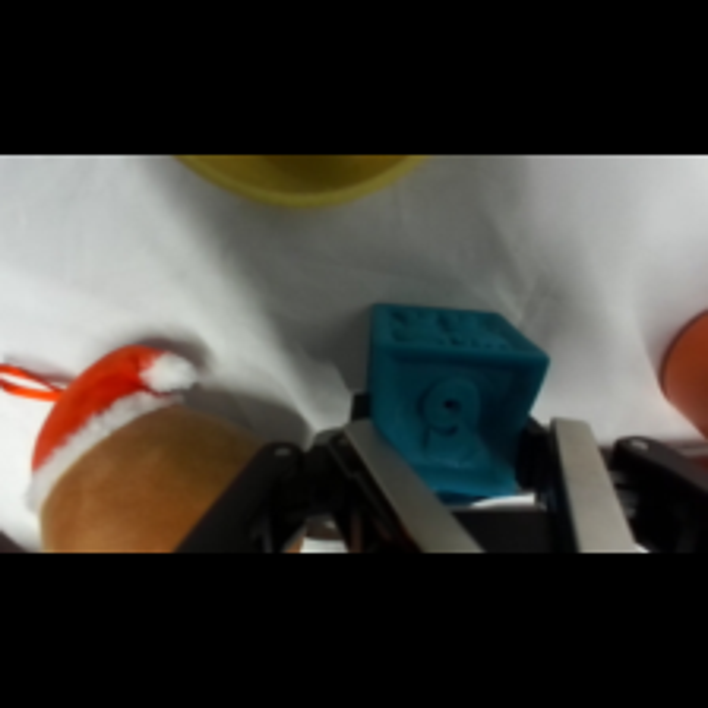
I'd like the distance from the camera to the small teal-blue cube @ (450, 396). Measure in centimeters. Number only. -> 12.1
I need to know which of the spot at (229, 276) and the spot at (444, 488) is farther from the camera. -> spot at (229, 276)
is the spot at (412, 178) closer than 8 centimetres to the camera
(Y/N) -> N
What's the range from the camera to the spot at (314, 229), in centimeters? Number only. -> 15.2
Camera distance of the spot at (608, 276), in centimeters? Number only. -> 15.2
What's the camera's distance to the spot at (42, 519), in centimeters? Number only. -> 13.7
